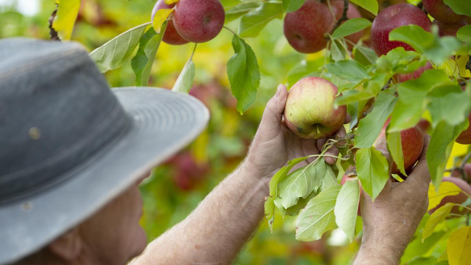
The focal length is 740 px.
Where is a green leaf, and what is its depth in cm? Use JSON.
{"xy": [243, 74], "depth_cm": 95.6}
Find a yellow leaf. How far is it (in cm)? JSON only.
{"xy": [436, 219], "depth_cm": 87.5}
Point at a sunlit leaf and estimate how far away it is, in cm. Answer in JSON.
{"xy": [117, 49], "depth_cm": 94.8}
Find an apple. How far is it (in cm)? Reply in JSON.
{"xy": [313, 109], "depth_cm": 84.9}
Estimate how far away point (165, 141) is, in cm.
70.7
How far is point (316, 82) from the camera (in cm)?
86.8
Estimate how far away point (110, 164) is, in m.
0.691
